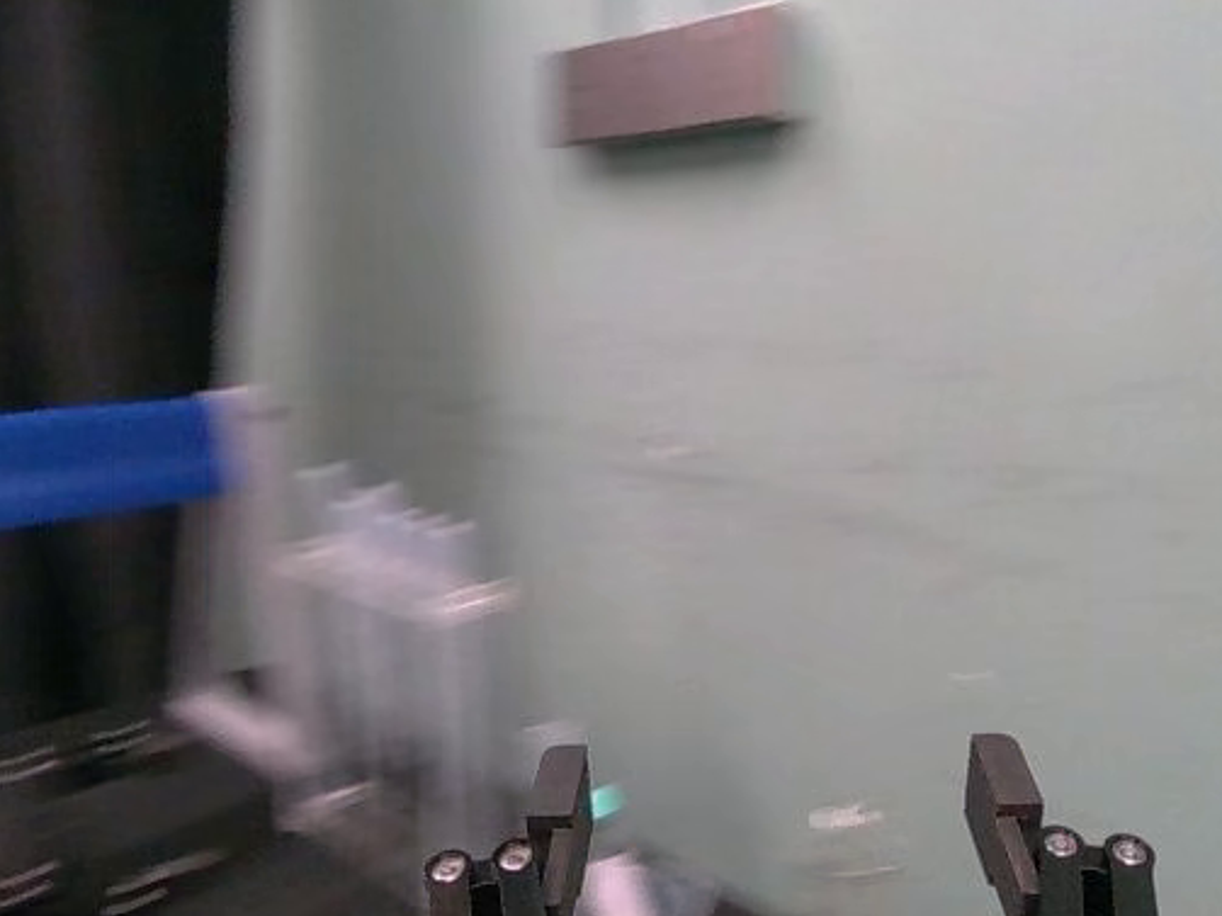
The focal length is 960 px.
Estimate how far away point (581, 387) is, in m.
1.02
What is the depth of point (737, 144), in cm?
84.6
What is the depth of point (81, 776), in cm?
47.0
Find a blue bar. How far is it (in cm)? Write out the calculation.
Pixel: (15, 470)
Endpoints: (73, 406), (82, 515)
Span in the image = sqrt((82 - 73)^2 + (515 - 406)^2) = 109 px
True span: about 7.2 cm
Depth = focal length * true span / span in the image = 960 * 7.2 / 109 = 63.4 cm
